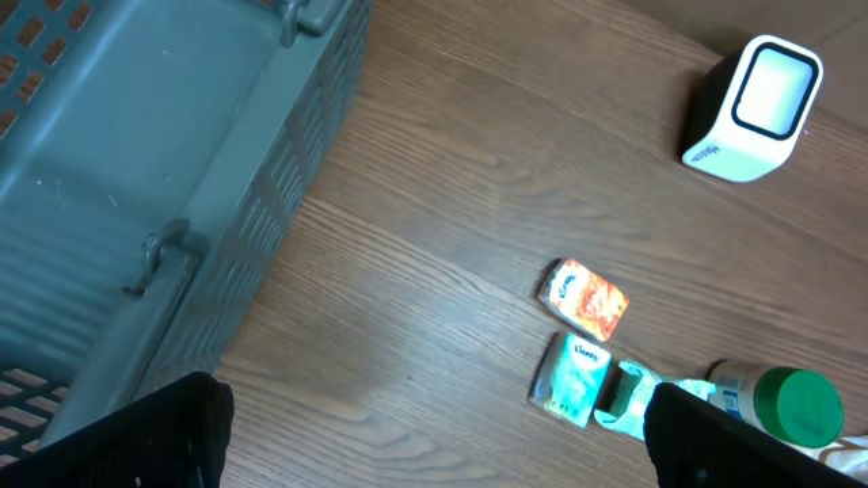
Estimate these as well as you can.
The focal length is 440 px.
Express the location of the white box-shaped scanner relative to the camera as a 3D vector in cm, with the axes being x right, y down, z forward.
(32.0, -15.5, 43.4)

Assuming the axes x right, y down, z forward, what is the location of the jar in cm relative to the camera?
(30.1, 13.3, 37.6)

